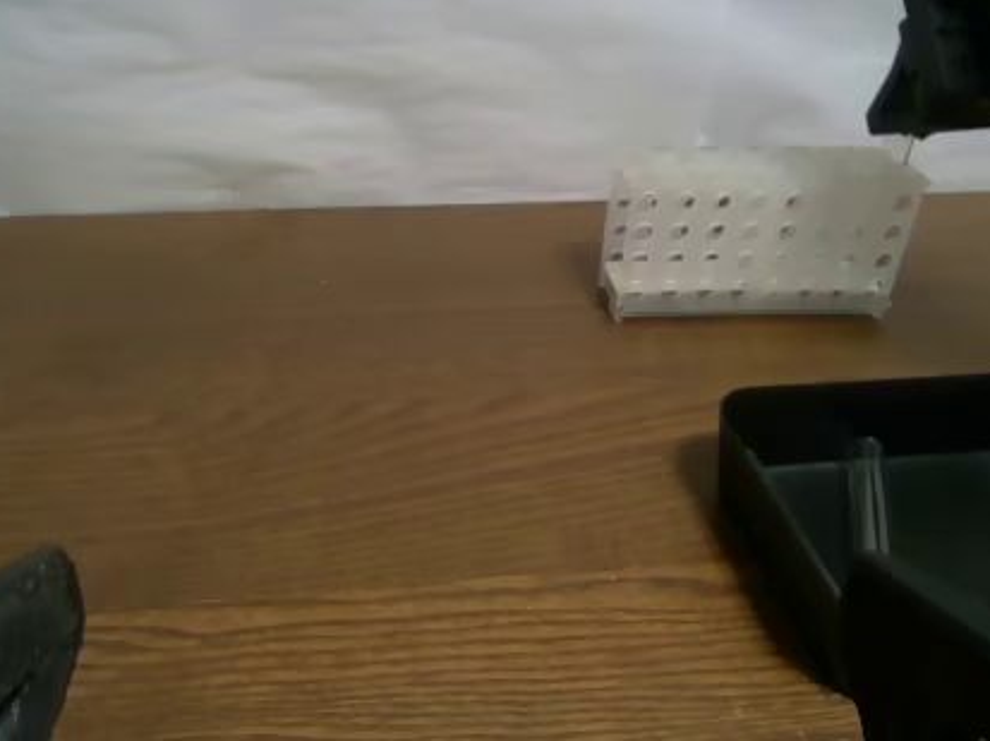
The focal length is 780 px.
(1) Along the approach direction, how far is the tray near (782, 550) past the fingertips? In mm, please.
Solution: about 154 millimetres
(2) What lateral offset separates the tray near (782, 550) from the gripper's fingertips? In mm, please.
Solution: 120 millimetres to the right
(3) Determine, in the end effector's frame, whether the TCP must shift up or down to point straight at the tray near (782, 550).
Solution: down
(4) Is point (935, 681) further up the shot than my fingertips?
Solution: no
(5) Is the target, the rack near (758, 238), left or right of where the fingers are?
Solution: right
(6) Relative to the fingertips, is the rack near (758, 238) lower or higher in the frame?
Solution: higher
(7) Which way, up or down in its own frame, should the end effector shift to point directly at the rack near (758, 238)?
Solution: down
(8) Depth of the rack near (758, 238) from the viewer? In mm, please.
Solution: about 463 millimetres
